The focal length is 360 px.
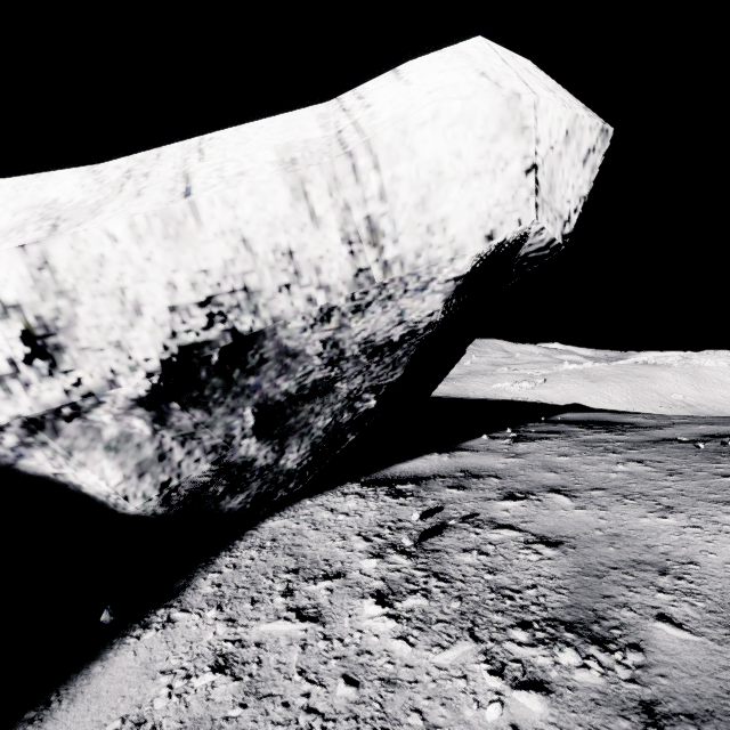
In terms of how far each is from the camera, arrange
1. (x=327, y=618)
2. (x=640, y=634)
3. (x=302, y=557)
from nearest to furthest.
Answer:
(x=640, y=634) → (x=327, y=618) → (x=302, y=557)

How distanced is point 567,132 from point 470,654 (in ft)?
6.33

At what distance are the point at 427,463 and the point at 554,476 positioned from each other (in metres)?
0.97

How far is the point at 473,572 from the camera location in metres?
1.43

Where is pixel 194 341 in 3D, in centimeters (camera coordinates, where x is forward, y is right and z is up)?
(150, -70, 10)

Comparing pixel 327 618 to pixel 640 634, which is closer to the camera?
pixel 640 634

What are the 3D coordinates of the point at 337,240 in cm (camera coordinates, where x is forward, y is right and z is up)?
(150, -12, 51)

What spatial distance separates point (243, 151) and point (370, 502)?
6.60ft

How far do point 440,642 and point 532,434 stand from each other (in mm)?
3176

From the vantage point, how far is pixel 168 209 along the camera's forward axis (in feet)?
4.39

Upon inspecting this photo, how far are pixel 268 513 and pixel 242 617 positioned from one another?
1002mm

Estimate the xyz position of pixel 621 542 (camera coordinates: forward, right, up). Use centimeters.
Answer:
(149, 104, -72)

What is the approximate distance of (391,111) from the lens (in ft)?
4.72

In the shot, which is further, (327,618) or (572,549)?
(572,549)

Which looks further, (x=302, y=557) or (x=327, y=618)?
(x=302, y=557)

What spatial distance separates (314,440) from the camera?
2195 mm

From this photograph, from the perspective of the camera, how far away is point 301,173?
141cm

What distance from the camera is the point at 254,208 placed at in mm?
1403

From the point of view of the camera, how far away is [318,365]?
1850 mm

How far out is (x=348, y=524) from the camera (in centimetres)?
204

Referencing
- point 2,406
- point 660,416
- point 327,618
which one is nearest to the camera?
point 327,618

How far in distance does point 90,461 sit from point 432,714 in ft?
5.16

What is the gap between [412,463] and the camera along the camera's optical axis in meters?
3.06
